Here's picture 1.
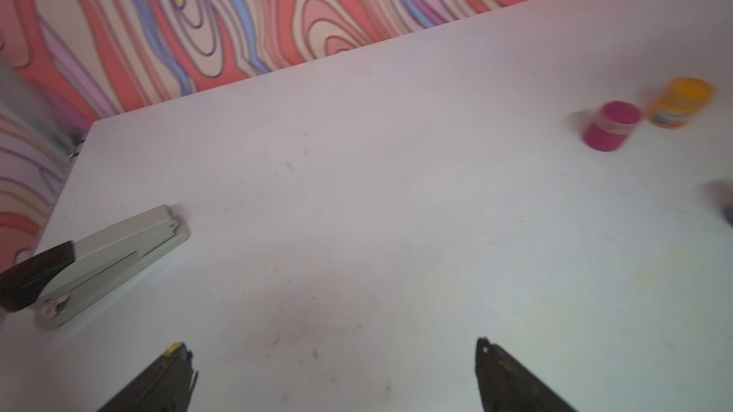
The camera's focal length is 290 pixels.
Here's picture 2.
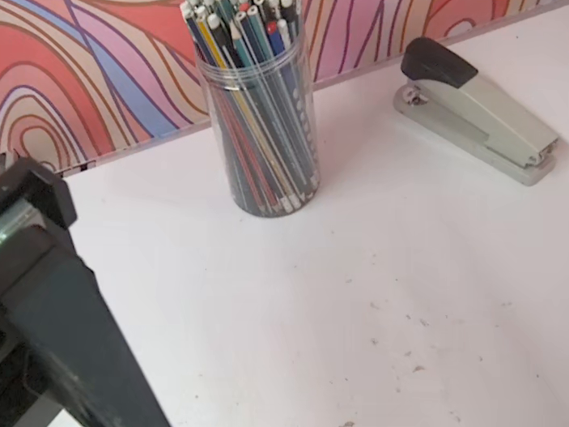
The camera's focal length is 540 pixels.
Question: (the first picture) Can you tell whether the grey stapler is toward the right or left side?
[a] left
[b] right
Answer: [a]

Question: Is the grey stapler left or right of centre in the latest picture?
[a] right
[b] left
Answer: [a]

